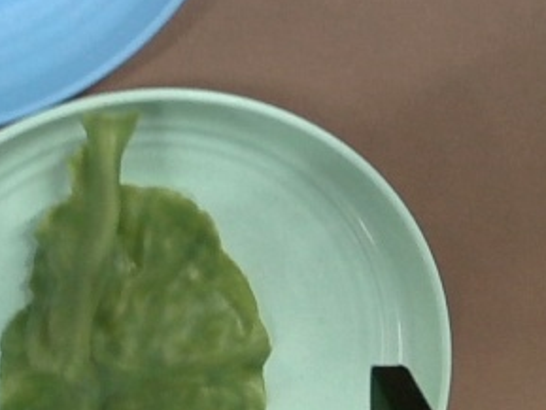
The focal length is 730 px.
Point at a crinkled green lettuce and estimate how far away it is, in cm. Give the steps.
Position in the image: (138, 346)
Opposite edges: (14, 319), (259, 319)
Span in pixels = 259 - 14 = 245 px
True span ~ 7.9 cm
Depth = focal length * true span / span in pixels = 730 * 7.9 / 245 = 23.5 cm
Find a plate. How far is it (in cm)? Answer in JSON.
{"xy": [331, 252], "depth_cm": 24.0}
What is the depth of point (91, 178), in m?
0.22
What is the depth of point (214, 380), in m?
0.24
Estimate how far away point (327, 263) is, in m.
0.24
